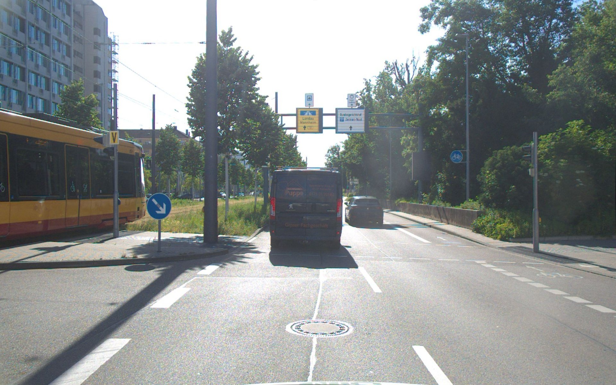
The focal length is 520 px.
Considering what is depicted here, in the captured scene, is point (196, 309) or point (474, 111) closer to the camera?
point (196, 309)

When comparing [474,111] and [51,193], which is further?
[474,111]

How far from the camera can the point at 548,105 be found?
23727 mm

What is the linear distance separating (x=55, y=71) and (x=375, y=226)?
61769 millimetres

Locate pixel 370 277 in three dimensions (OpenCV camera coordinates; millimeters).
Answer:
(1086, 1594, 9857)

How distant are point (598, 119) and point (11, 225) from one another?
22.7 meters

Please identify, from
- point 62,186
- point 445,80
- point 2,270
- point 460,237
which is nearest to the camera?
point 2,270

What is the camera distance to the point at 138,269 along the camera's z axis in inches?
403

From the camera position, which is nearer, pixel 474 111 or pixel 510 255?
pixel 510 255

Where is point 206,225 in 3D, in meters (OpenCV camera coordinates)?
(-4.00, 1.31, 19.49)

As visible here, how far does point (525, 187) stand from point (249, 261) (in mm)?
13278

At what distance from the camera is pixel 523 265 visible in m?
12.0

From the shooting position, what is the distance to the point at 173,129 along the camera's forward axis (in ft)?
172

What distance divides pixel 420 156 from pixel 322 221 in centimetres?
2412

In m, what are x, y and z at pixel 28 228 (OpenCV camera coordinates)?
(-7.36, 0.98, 13.38)

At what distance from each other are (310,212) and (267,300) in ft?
21.1

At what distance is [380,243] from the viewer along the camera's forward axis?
16.9 m

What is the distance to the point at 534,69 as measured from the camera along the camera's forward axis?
103ft

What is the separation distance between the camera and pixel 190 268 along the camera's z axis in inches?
410

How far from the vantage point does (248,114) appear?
69.4 ft

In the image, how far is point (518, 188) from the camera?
65.6ft

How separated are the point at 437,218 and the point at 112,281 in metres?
23.0

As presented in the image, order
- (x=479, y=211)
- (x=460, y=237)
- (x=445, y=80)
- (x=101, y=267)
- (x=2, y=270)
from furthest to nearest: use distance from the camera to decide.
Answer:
1. (x=445, y=80)
2. (x=479, y=211)
3. (x=460, y=237)
4. (x=101, y=267)
5. (x=2, y=270)
